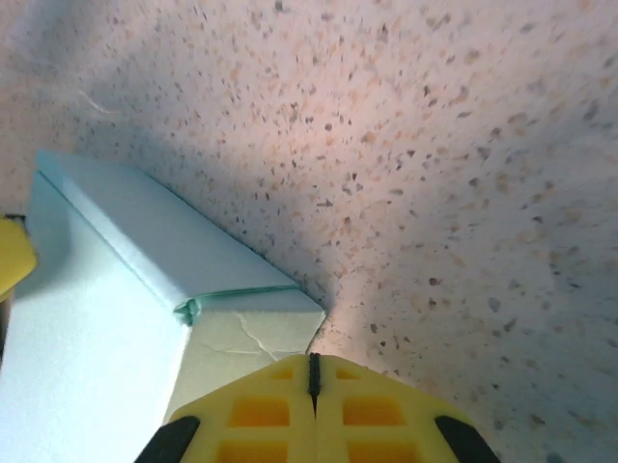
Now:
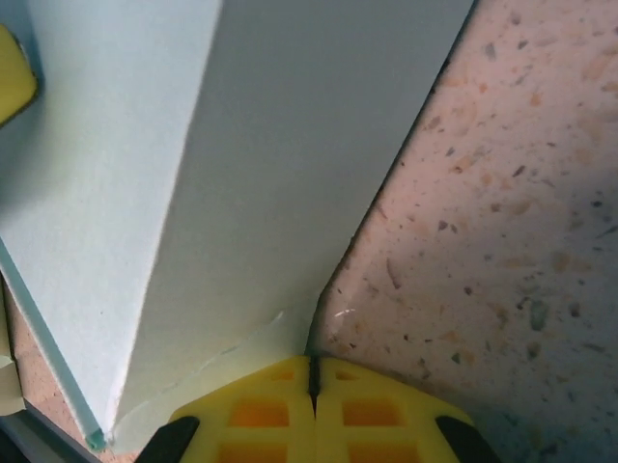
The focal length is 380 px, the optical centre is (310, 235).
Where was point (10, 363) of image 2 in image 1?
out of view
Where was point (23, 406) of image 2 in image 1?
out of view
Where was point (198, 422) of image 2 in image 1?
on the gripper
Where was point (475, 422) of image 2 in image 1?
on the gripper
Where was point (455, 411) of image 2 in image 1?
on the gripper
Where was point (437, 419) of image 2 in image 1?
on the gripper
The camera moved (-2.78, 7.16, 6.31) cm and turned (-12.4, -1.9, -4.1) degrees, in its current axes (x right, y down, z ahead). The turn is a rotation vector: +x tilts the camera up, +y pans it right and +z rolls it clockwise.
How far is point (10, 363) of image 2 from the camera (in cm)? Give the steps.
In image 1: out of view, so can't triangulate
Estimated depth: about 27.3 cm
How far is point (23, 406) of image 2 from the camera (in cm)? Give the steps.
In image 1: out of view, so can't triangulate
Estimated depth: about 27.7 cm
